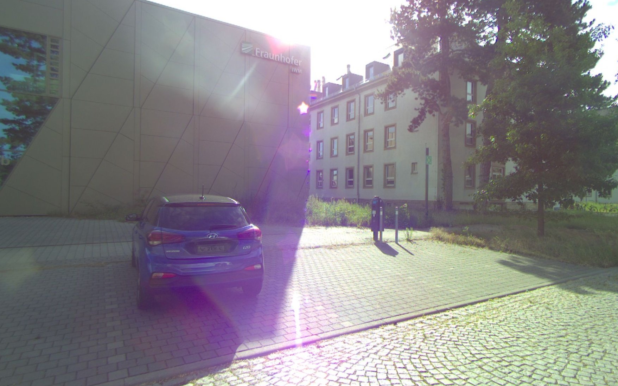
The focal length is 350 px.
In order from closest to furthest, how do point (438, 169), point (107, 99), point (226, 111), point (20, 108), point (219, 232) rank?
point (219, 232) < point (107, 99) < point (226, 111) < point (438, 169) < point (20, 108)

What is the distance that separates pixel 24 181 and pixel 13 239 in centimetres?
708

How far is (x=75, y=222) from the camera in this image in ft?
39.4

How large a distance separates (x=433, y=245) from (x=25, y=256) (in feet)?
32.7

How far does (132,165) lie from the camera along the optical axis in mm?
16225

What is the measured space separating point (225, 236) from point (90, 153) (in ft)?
45.5

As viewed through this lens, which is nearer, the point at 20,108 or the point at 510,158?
the point at 510,158

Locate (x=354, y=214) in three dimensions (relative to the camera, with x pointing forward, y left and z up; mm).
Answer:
(15666, -2067, -944)

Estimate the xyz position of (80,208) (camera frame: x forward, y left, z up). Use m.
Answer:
(15.16, 10.06, -0.64)

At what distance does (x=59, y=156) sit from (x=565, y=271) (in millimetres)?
18047

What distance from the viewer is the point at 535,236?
11.3 metres

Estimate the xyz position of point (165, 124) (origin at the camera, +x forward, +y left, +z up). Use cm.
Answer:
(1697, 707, 322)

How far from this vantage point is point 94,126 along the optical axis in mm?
15450

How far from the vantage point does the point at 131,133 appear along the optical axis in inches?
636

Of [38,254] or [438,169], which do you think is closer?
[38,254]

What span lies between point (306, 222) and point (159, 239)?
10357mm

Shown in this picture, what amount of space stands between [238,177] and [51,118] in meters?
8.60

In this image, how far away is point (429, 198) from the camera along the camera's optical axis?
27825 mm

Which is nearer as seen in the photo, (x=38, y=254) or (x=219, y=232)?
(x=219, y=232)

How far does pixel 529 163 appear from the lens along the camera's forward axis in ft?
36.9

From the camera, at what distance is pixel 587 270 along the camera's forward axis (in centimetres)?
765

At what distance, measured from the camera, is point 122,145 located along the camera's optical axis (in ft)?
52.5

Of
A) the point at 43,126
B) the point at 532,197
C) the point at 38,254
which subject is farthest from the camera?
the point at 43,126
